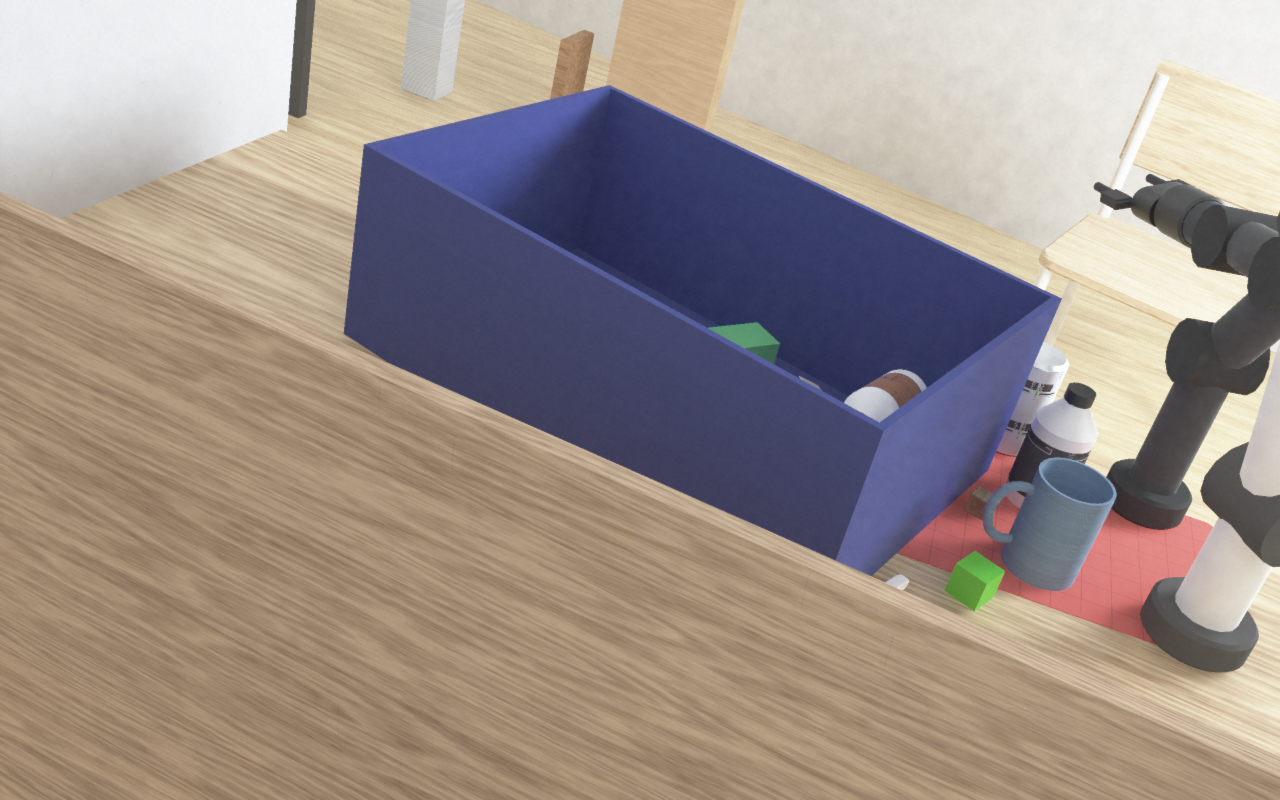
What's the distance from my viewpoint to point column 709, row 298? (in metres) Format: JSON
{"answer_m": 1.62}
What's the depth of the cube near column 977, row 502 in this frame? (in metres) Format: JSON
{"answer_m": 1.39}
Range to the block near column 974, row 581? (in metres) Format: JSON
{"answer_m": 1.25}
